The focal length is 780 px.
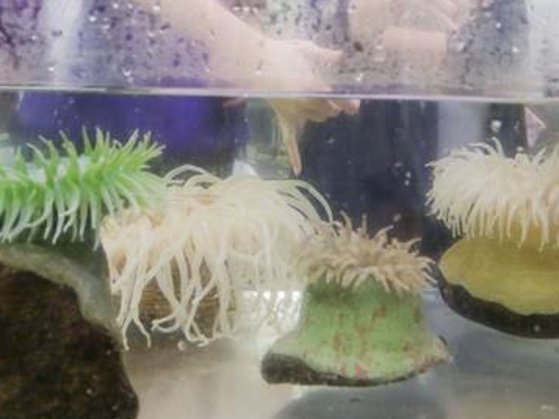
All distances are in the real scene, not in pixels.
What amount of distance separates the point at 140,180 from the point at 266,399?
0.77ft

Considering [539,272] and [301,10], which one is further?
[539,272]

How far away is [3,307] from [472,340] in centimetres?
45

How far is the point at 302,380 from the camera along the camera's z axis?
757 millimetres

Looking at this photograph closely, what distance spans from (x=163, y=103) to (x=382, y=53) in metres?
0.20

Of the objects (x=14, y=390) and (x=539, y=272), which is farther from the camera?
(x=539, y=272)

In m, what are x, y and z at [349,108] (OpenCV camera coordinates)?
(0.06, -0.09, 0.71)

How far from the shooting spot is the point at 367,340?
795 millimetres

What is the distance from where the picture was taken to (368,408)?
75cm

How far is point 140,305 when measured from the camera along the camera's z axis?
0.73m

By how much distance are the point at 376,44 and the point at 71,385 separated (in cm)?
40

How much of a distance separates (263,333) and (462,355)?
0.20 m

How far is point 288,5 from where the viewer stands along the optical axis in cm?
67

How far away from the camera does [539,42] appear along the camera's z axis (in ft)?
2.25

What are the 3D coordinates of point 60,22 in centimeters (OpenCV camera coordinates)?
(-19, -16, 66)

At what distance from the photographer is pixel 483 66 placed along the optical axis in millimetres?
692

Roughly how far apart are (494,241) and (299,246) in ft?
0.66

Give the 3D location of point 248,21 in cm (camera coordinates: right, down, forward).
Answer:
(-3, -17, 67)

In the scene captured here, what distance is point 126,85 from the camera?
681 mm

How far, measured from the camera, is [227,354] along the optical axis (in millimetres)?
746
